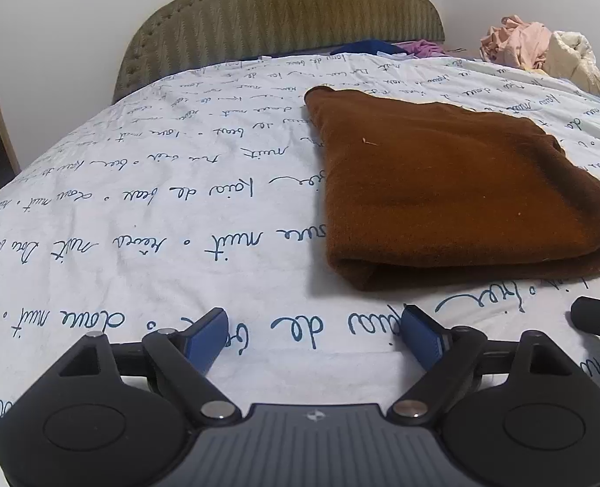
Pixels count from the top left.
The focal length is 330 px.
[INFO] closer to viewer pixel 81,131 vs pixel 145,326: pixel 145,326
[INFO] closer to viewer pixel 407,132 vs pixel 347,280: pixel 347,280
[INFO] closer to viewer pixel 143,46 vs pixel 444,211: pixel 444,211
[INFO] pixel 444,211 to pixel 347,280 straight line (mm): 62
